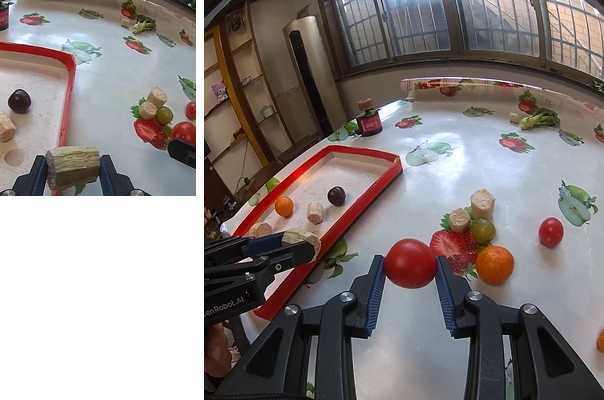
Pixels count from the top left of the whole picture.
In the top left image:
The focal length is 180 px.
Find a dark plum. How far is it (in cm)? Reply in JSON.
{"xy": [19, 100], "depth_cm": 19.9}
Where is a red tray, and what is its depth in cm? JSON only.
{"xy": [72, 63], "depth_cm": 25.4}
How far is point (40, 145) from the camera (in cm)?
19.1
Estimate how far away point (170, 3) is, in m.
1.03
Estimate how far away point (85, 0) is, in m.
0.54
